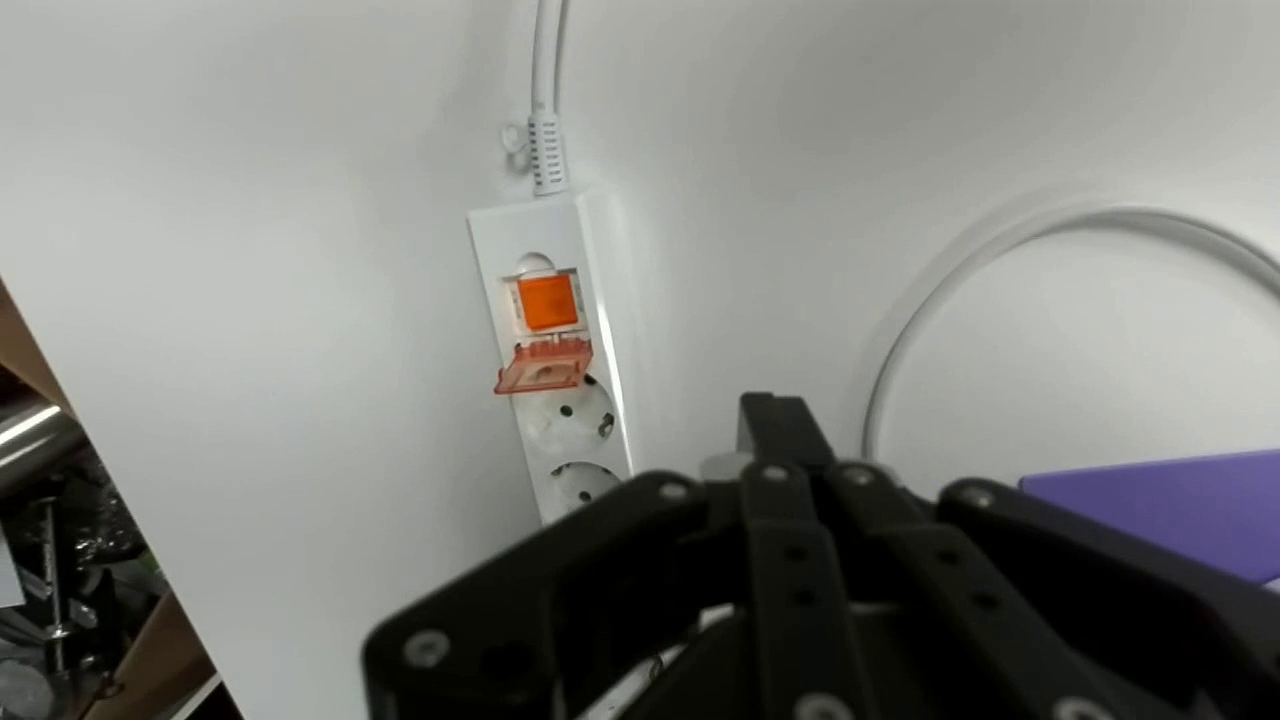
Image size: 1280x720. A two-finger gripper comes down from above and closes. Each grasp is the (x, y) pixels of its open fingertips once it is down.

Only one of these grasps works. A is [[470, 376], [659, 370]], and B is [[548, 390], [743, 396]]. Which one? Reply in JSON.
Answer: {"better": "A", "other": "finger_hits_object"}

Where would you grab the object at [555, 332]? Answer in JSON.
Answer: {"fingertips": [[483, 371], [641, 354]]}

